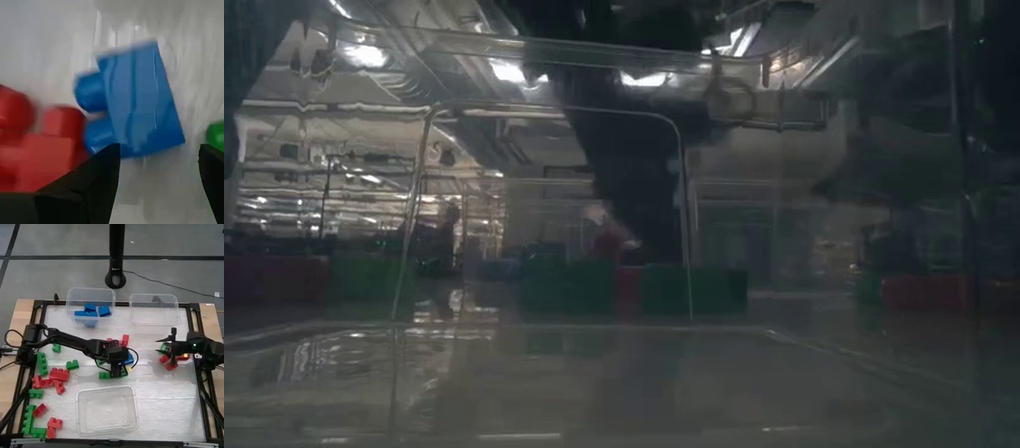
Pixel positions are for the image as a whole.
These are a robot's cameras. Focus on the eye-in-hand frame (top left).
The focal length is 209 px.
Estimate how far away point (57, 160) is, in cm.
12.2
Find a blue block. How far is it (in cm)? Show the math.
Pixel: (132, 102)
Endpoints: (111, 53), (139, 156)
Size in the image = √((139 - 111)² + (156 - 53)²) = 107 px
Actual size ≈ 6.3 cm
Distance = focal length × actual size / size in the image = 209 × 6.3 / 107 = 12.3 cm
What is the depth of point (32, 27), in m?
0.174
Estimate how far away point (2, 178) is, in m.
0.125
